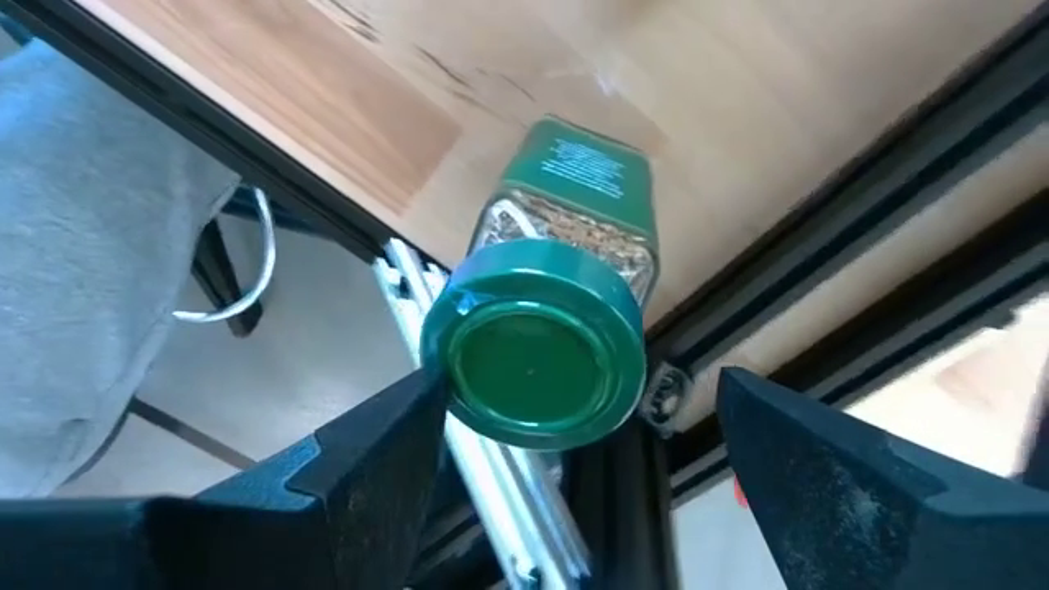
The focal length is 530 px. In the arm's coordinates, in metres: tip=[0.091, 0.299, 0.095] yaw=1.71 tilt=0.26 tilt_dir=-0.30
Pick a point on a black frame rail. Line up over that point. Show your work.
Black frame rail: at (787, 281)
Going straight down, the gripper lands at: (585, 387)
Gap right in the image ≈ 0.070 m
Gap up in the image ≈ -0.025 m (measured parallel to the ground, though from here the point appears above the landing spot)
Image right, in the arm's axes = (cos(yaw), sin(yaw)) = (cos(1.71), sin(1.71)) = (-0.139, 0.990)
Image up, in the arm's axes = (-sin(yaw), cos(yaw)) = (-0.990, -0.139)
Move = gap right * image right + gap up * image up = 0.070 * (-0.139, 0.990) + (-0.025) * (-0.990, -0.139) = (0.015, 0.073) m
New position = tip + move = (0.091, 0.299) + (0.015, 0.073) = (0.106, 0.372) m
Distance to move = sqrt(0.015^2 + 0.073^2) = 0.075 m
Already lined up (within 0.02 m)? 0.075 >= 0.02, so no
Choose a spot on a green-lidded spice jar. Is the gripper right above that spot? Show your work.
Green-lidded spice jar: at (533, 361)
Going straight down, the gripper lands at: (585, 387)
Gap right in the image ≈ -0.011 m
Gap up in the image ≈ 0.009 m
Image right, in the arm's axes = (cos(yaw), sin(yaw)) = (cos(1.71), sin(1.71)) = (-0.139, 0.990)
Image up, in the arm's axes = (-sin(yaw), cos(yaw)) = (-0.990, -0.139)
Move = gap right * image right + gap up * image up = -0.011 * (-0.139, 0.990) + 0.009 * (-0.990, -0.139) = (-0.007, -0.012) m
New position = tip + move = (0.091, 0.299) + (-0.007, -0.012) = (0.084, 0.287) m
Distance to move = sqrt((-0.007)^2 + (-0.012)^2) = 0.014 m
Lined up (within 0.02 m)? 0.014 < 0.02, so yes
